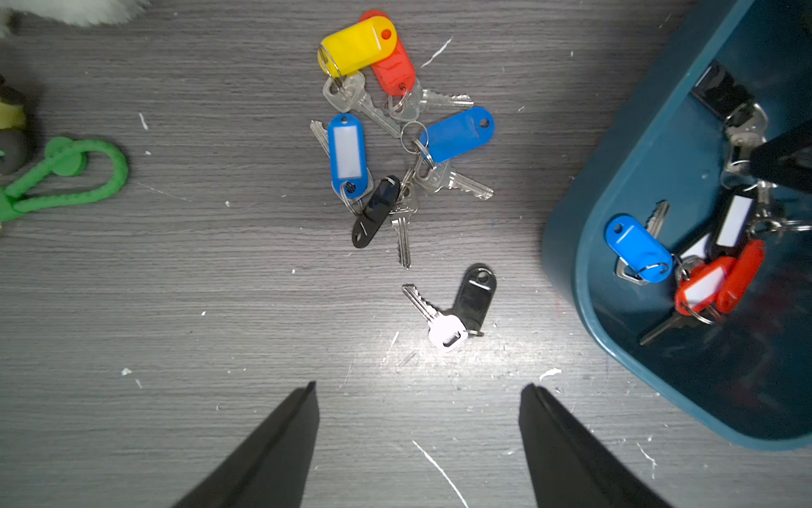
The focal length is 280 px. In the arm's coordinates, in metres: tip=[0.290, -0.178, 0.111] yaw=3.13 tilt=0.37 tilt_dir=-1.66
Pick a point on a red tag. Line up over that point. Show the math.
Red tag: pixel (393, 69)
Where the gripper would land: (407, 309)
Offset right in the image ≈ -0.008 m
Offset up in the image ≈ 0.141 m
Image right, in the arm's axes = (cos(yaw), sin(yaw)) = (cos(3.13), sin(3.13)) = (-1.000, 0.012)
Image up, in the arm's axes = (-sin(yaw), cos(yaw)) = (-0.012, -1.000)
Move = offset right · image right + offset up · image up = -0.008 · (-1.000, 0.012) + 0.141 · (-0.012, -1.000) = (0.006, -0.141) m
Goal = tip + move = (0.290, -0.178) + (0.006, -0.141) = (0.296, -0.319) m
Length of the move = √(0.006² + (-0.141)²) = 0.141 m
Lined up already (within 0.02 m)? 0.141 ≥ 0.02, so no
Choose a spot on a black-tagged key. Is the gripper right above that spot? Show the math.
Black-tagged key: pixel (382, 202)
Where the gripper would land: (407, 309)
Offset right in the image ≈ -0.015 m
Offset up in the image ≈ 0.068 m
Image right, in the arm's axes = (cos(yaw), sin(yaw)) = (cos(3.13), sin(3.13)) = (-1.000, 0.012)
Image up, in the arm's axes = (-sin(yaw), cos(yaw)) = (-0.012, -1.000)
Move = offset right · image right + offset up · image up = -0.015 · (-1.000, 0.012) + 0.068 · (-0.012, -1.000) = (0.014, -0.068) m
Goal = tip + move = (0.290, -0.178) + (0.014, -0.068) = (0.304, -0.246) m
Length of the move = √(0.014² + (-0.068)²) = 0.069 m
Lined up (within 0.02 m)? 0.069 ≥ 0.02, so no
